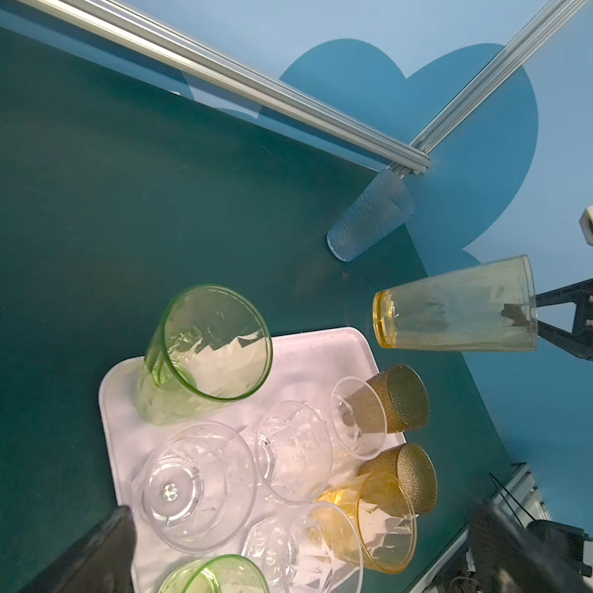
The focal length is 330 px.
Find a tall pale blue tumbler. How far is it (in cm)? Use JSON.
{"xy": [383, 208], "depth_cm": 50.5}
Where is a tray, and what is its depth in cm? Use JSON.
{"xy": [317, 357], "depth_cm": 46.6}
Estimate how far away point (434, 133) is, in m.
0.78
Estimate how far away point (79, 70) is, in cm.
40.9
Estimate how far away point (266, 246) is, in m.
0.49
